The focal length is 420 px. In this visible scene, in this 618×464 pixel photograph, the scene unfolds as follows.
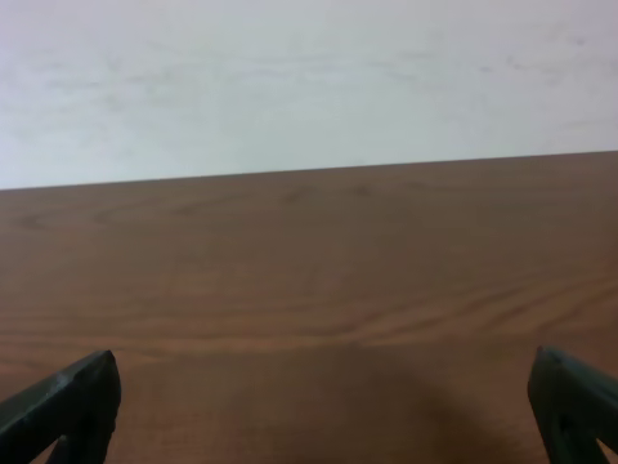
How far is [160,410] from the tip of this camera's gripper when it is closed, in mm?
228

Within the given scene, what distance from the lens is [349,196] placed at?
1.751 ft

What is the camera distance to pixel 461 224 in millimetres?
462

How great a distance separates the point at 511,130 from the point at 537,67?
3.53 inches

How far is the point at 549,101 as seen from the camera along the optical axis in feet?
1.920

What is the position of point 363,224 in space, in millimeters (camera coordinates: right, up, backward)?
(62, 8, -472)

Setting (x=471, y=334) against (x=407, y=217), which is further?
(x=407, y=217)

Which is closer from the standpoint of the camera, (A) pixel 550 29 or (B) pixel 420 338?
(B) pixel 420 338

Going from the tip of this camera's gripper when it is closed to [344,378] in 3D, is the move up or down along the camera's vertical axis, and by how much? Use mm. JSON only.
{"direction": "down", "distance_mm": 69}

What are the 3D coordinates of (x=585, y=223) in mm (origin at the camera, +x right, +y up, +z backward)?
(307, 9, -452)

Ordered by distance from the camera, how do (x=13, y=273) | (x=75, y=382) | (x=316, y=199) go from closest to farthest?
(x=75, y=382) → (x=13, y=273) → (x=316, y=199)

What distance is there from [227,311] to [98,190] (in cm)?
34.0

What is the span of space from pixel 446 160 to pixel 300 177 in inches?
8.72

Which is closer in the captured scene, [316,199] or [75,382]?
[75,382]

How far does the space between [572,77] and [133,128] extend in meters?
0.617

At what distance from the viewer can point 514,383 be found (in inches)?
11.10

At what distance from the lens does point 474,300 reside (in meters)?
0.355

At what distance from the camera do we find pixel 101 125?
57.8 cm

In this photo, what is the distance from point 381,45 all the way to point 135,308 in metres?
0.433

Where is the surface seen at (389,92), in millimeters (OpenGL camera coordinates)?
(111, 192, -570)

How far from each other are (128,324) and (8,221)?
0.963 feet

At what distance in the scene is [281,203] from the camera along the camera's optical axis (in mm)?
528

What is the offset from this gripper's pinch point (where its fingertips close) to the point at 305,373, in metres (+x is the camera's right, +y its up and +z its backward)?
(-0.005, -0.067, -0.206)

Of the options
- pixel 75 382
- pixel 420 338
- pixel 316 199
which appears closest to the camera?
pixel 75 382

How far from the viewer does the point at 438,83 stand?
1.861 feet

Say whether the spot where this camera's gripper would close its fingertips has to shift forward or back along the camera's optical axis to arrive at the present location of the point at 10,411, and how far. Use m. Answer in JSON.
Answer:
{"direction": "back", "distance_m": 0.026}

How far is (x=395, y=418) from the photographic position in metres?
0.266
